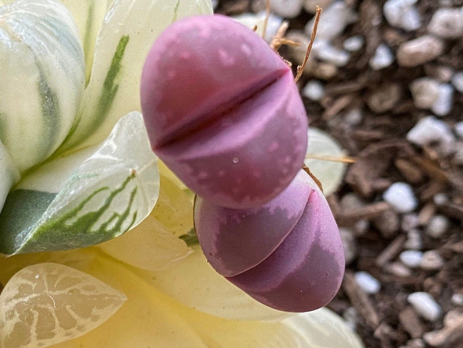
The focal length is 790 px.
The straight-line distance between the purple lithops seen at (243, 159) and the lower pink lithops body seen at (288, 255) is 2 cm.
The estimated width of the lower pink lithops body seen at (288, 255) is 2 cm.
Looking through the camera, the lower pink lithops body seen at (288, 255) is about 10 cm away.
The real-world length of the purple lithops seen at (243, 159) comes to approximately 4 cm.
